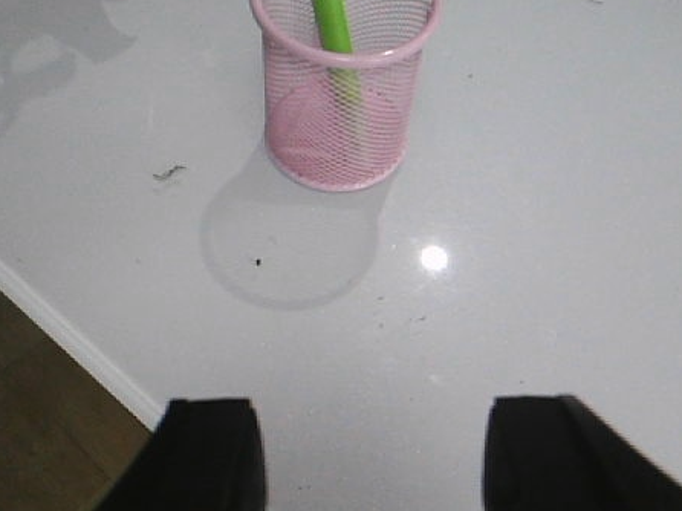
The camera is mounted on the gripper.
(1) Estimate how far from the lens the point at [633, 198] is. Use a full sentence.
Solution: The depth of the point at [633, 198] is 0.424 meters.
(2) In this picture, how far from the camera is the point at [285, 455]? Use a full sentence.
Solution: Relative to the camera, the point at [285, 455] sits at a depth of 0.336 meters.
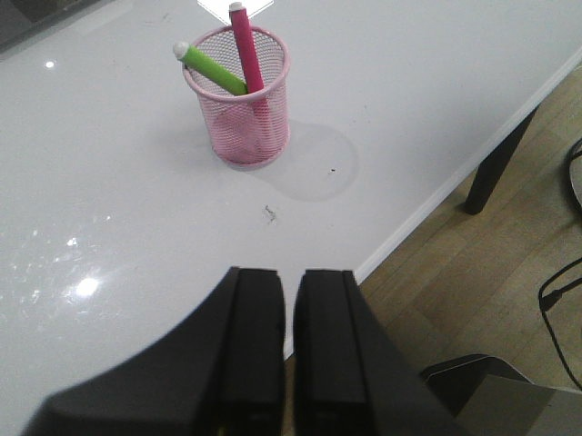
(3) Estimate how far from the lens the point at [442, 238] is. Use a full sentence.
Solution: The depth of the point at [442, 238] is 1.248 meters.
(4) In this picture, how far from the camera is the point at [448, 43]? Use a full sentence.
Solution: Relative to the camera, the point at [448, 43] sits at a depth of 0.510 meters.
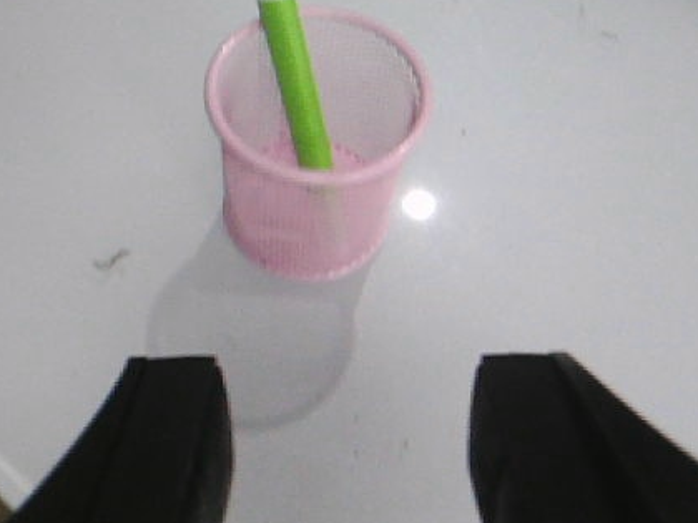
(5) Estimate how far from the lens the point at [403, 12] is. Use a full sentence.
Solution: The depth of the point at [403, 12] is 0.471 meters.
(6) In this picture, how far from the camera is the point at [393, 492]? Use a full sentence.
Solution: Relative to the camera, the point at [393, 492] sits at a depth of 0.351 meters.
